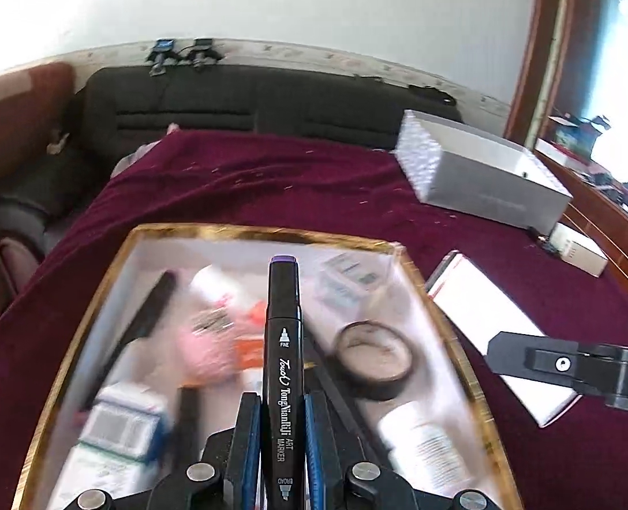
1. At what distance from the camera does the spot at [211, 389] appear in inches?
7.5 inches
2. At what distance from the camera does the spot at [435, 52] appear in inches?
60.5 inches
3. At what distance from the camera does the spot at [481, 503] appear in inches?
2.2 inches
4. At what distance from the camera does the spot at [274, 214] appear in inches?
15.9 inches
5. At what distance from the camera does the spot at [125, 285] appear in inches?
9.5 inches
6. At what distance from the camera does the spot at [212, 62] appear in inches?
54.2 inches
